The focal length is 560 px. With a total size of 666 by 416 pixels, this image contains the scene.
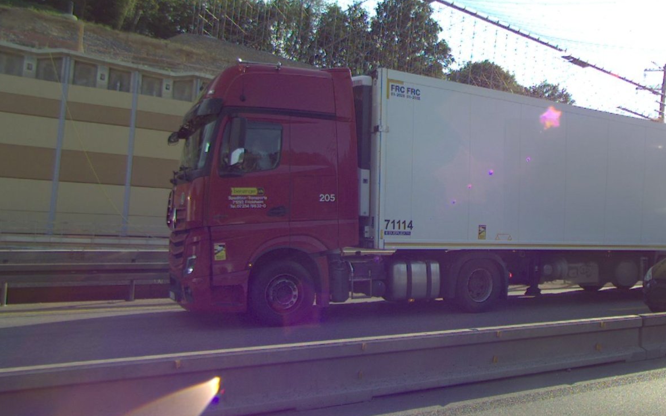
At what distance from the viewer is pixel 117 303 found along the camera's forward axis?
10.4 metres

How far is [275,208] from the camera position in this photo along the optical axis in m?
8.55

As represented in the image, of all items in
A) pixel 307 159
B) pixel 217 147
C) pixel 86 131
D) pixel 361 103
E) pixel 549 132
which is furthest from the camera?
pixel 86 131

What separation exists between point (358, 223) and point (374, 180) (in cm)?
74

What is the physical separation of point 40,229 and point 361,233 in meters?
43.3

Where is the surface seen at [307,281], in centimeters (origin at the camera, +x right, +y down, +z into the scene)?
(-37, 108, 867)

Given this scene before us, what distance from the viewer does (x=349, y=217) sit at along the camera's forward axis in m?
8.97

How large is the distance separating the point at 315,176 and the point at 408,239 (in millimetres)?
1918

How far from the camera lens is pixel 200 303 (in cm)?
817

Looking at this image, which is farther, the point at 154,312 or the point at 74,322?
the point at 154,312

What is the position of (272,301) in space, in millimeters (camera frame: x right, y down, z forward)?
(-879, 1340, 8543)

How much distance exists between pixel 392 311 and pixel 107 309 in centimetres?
473

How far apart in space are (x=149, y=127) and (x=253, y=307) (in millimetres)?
44545

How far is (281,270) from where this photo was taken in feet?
28.1

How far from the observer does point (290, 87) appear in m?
8.72

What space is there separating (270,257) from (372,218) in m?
1.77

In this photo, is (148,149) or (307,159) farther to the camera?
(148,149)

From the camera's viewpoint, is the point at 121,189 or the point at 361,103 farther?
the point at 121,189

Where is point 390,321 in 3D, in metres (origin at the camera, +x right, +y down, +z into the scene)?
(0.90, 1.69, 8.59)

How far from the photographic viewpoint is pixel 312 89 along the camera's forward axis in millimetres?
8838

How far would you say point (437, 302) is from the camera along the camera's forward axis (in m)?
10.5

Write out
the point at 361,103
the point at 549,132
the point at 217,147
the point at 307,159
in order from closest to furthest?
the point at 217,147 → the point at 307,159 → the point at 361,103 → the point at 549,132

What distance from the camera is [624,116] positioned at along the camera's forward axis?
11593 mm
